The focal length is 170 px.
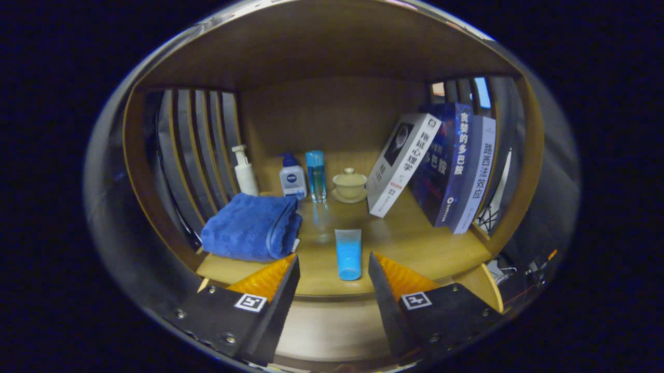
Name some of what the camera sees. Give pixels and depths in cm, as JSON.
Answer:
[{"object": "wooden countertop", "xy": [415, 243], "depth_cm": 26.0}, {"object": "bottles", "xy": [292, 177], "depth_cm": 39.9}, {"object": "blue tube", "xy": [348, 254], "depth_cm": 22.3}, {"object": "folded blue towel", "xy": [252, 226], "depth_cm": 23.8}]

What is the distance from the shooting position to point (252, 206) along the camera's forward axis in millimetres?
296

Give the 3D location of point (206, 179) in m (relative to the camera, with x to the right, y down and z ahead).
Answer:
(-0.256, -0.032, 0.265)

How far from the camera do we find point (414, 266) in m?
0.21

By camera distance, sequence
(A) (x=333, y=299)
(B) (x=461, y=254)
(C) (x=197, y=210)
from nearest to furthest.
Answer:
(A) (x=333, y=299), (B) (x=461, y=254), (C) (x=197, y=210)

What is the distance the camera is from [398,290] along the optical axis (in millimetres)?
80

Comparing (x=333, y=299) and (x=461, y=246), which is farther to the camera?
(x=461, y=246)

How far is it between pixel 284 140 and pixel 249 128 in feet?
0.37

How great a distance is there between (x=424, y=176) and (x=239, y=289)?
1.270 feet

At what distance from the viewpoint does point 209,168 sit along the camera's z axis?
273 mm

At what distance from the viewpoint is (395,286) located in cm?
8.7

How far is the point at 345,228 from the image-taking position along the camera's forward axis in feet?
1.04

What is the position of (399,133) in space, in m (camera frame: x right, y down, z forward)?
(0.147, -0.160, 0.353)

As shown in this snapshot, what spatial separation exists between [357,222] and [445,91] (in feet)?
1.37

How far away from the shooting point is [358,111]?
38.4cm

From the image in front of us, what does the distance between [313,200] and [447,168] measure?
0.31m

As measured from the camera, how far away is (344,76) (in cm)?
33.1

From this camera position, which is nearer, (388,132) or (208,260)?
(208,260)
